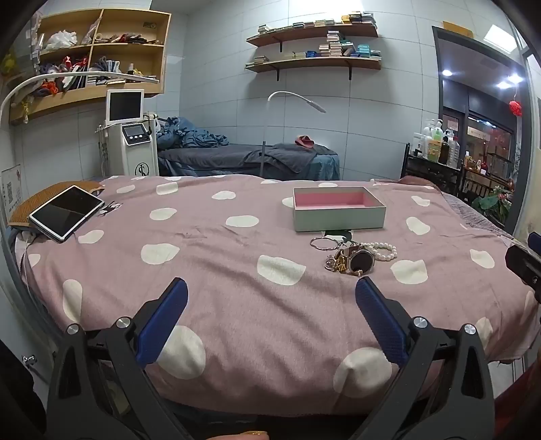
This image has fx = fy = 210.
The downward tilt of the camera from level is 25 deg.
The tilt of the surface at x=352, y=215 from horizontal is 90 deg.
